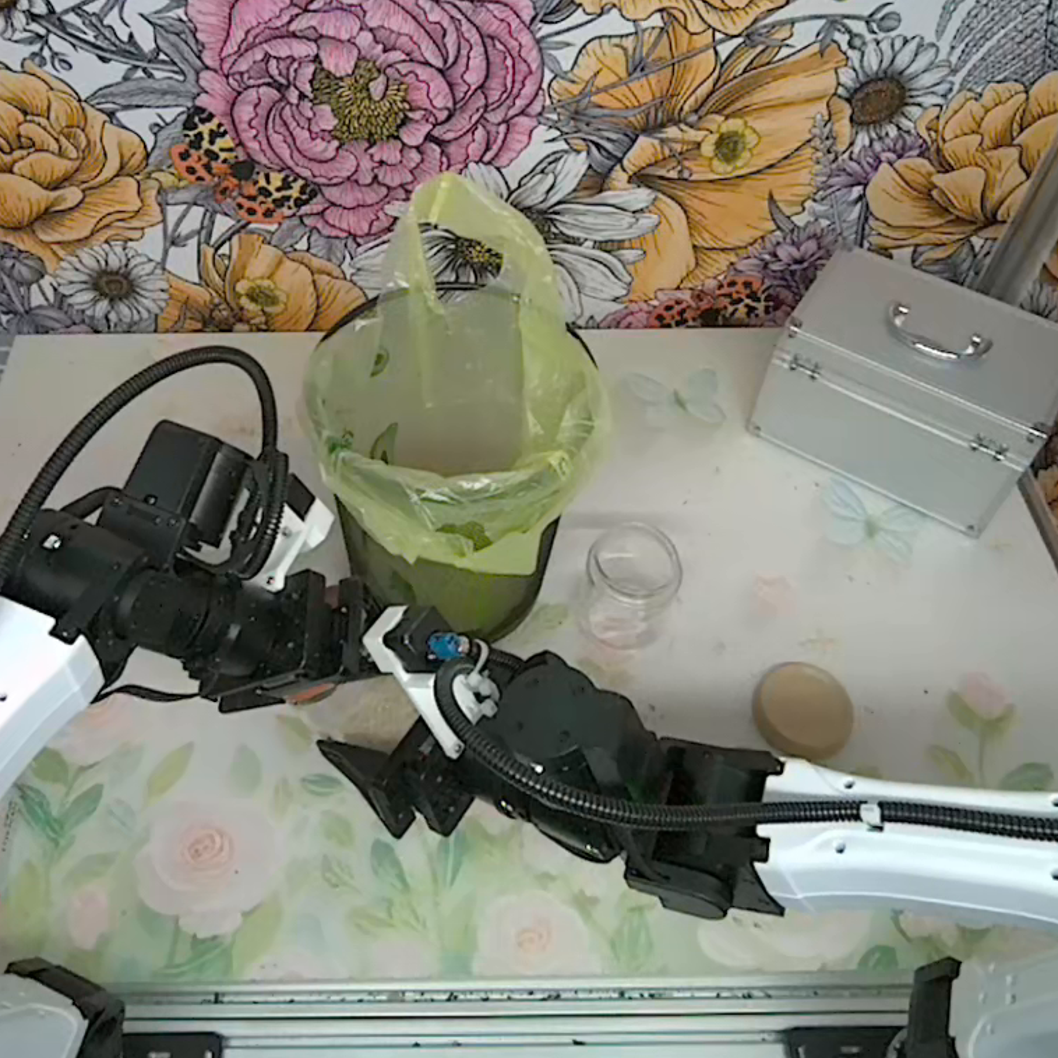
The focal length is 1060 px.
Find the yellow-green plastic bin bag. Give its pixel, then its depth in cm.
(458, 409), 98.7 cm
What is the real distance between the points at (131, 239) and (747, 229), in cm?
67.8
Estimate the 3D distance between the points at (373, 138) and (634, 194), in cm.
28.3
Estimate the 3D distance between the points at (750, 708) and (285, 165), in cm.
69.6
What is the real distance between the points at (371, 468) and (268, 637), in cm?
17.3
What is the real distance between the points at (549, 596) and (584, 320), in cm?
39.3
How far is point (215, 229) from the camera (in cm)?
116.3
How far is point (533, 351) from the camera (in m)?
0.894
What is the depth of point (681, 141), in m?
1.083
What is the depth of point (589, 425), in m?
0.804
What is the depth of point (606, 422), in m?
0.805
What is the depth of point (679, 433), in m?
1.160
